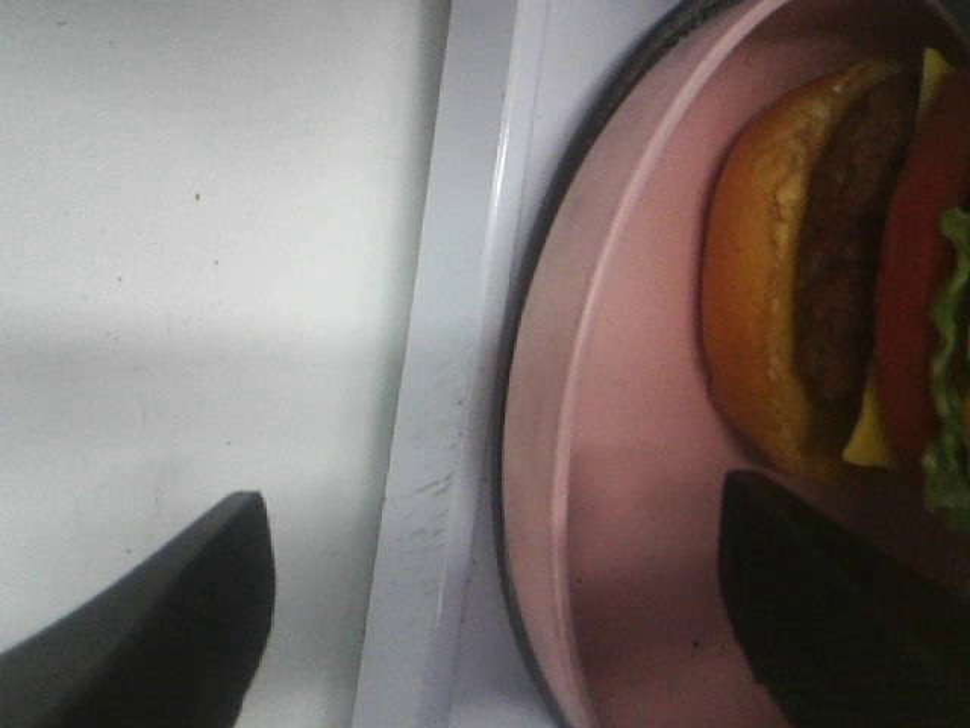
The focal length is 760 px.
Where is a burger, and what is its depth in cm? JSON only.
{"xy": [837, 258], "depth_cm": 16.4}
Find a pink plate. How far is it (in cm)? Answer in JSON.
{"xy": [617, 448], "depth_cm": 19.2}
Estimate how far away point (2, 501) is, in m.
0.162
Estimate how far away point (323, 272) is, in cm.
19.3
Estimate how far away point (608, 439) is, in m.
0.190
